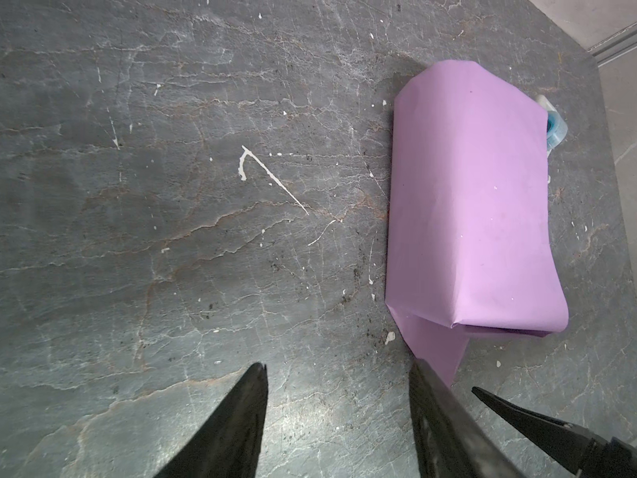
Measured along the approach axis, the fingertips are short of the lilac sheet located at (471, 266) by 93 millimetres.
To bring the tool in line with the lilac sheet, nudge it right.
